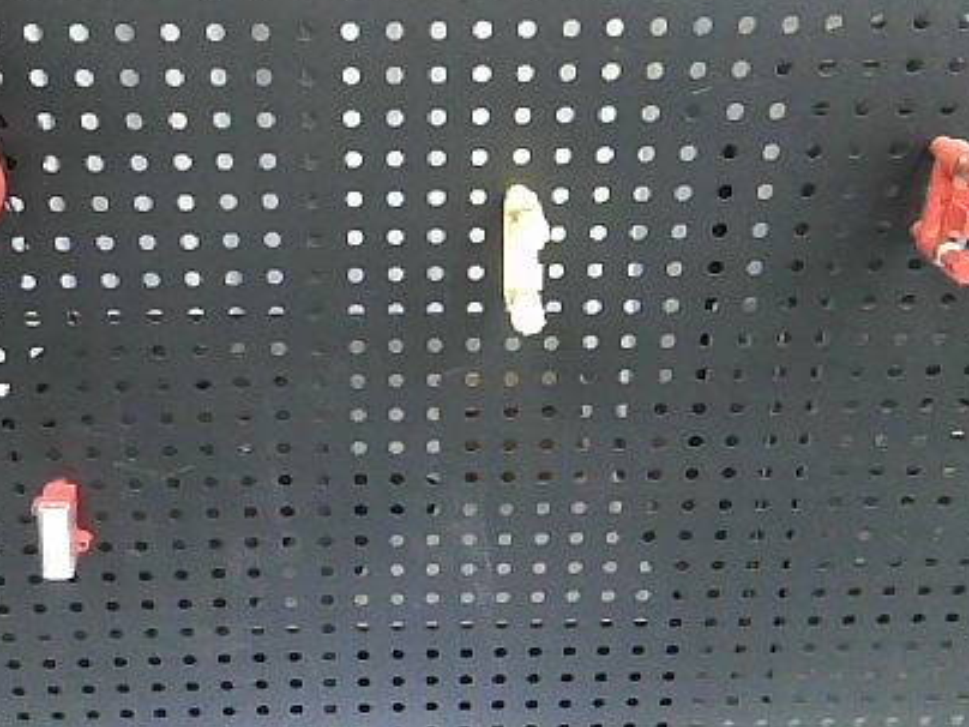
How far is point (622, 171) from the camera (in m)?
0.446
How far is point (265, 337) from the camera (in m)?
0.473
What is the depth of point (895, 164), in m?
0.452
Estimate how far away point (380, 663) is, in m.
0.546
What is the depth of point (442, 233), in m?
0.456
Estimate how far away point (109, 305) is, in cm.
46.1
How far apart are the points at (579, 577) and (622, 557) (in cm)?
2.1
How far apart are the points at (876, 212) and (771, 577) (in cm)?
17.2
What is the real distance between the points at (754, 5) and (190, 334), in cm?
24.6
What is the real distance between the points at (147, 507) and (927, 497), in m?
0.340
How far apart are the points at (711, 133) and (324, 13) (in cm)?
14.9
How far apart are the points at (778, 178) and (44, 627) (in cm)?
36.9
